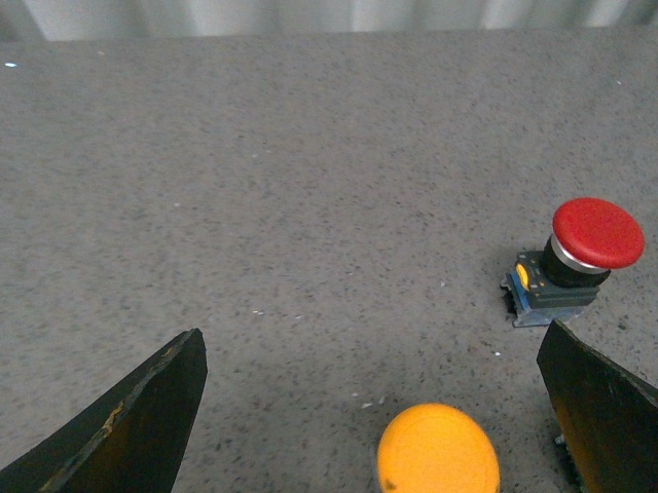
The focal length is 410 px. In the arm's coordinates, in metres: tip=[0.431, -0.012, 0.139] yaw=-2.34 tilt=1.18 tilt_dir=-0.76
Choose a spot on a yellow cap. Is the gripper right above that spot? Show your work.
Yellow cap: pixel (433, 451)
Where the gripper would land: (344, 449)
Offset right in the image ≈ 0.024 m
Offset up in the image ≈ -0.016 m
Image right, in the arm's axes = (cos(yaw), sin(yaw)) = (cos(-2.34), sin(-2.34)) = (-0.696, -0.718)
Image up, in the arm's axes = (-sin(yaw), cos(yaw)) = (0.718, -0.696)
Move = offset right * image right + offset up * image up = 0.024 * (-0.696, -0.718) + (-0.016) * (0.718, -0.696) = (-0.028, -0.006) m
New position = tip + move = (0.431, -0.012) + (-0.028, -0.006) = (0.403, -0.018) m
Length of the move = sqrt((-0.028)^2 + (-0.006)^2) = 0.029 m
Lined up (within 0.02 m)? 0.029 >= 0.02, so no
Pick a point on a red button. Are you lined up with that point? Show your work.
Red button: pixel (594, 230)
Where the gripper would land: (344, 449)
Offset right in the image ≈ 0.109 m
Offset up in the image ≈ 0.075 m
Image right, in the arm's axes = (cos(yaw), sin(yaw)) = (cos(-2.34), sin(-2.34)) = (-0.696, -0.718)
Image up, in the arm's axes = (-sin(yaw), cos(yaw)) = (0.718, -0.696)
Move = offset right * image right + offset up * image up = 0.109 * (-0.696, -0.718) + 0.075 * (0.718, -0.696) = (-0.022, -0.130) m
New position = tip + move = (0.431, -0.012) + (-0.022, -0.130) = (0.409, -0.142) m
Length of the move = sqrt((-0.022)^2 + (-0.130)^2) = 0.132 m
Lined up (within 0.02 m)? 0.132 >= 0.02, so no
